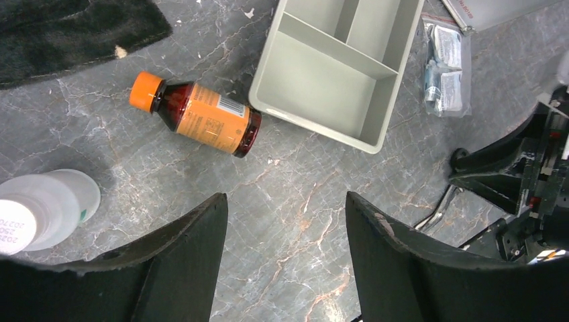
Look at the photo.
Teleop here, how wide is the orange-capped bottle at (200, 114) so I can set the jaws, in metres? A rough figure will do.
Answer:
0.04 m.
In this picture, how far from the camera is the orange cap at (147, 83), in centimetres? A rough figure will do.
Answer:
21 cm.
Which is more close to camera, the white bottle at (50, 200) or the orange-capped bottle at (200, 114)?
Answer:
The white bottle.
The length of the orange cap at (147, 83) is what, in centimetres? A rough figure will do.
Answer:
3 cm.
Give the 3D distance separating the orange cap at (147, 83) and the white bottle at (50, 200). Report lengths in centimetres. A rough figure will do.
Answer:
10 cm.
